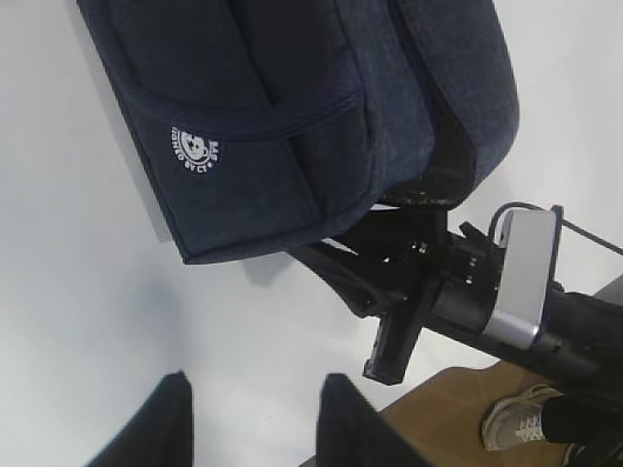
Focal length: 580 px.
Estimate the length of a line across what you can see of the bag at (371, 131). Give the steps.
True span ≈ 22.2 cm
Opposite edges: (131, 131), (515, 131)
Span in pixels = 515 - 131 = 384 px
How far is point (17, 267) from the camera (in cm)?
35.3
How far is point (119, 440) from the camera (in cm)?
9.0
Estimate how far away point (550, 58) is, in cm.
59.0
